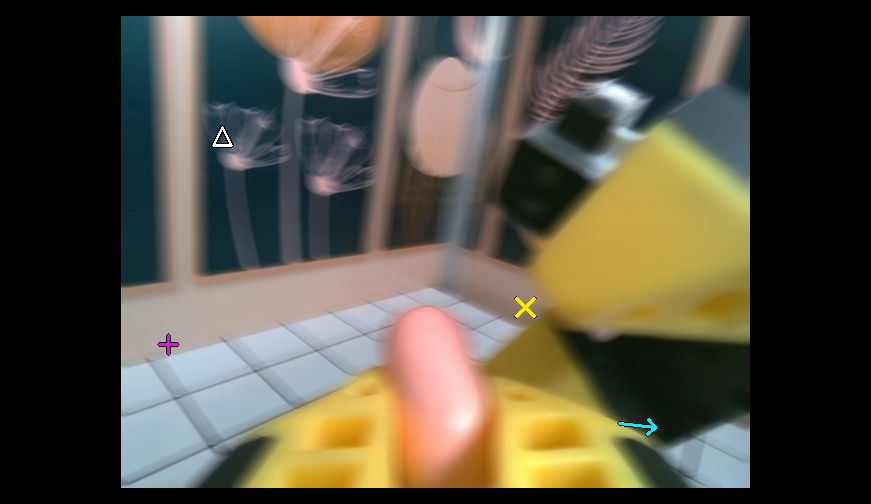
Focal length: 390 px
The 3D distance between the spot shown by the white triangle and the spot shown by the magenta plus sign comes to 30.2 cm.
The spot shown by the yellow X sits 89.3 cm from the camera.
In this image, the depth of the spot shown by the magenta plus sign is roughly 54.5 cm.
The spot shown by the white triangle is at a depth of 52.2 cm.
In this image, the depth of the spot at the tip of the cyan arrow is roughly 14.2 cm.
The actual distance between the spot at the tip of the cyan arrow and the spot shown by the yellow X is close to 76.4 cm.
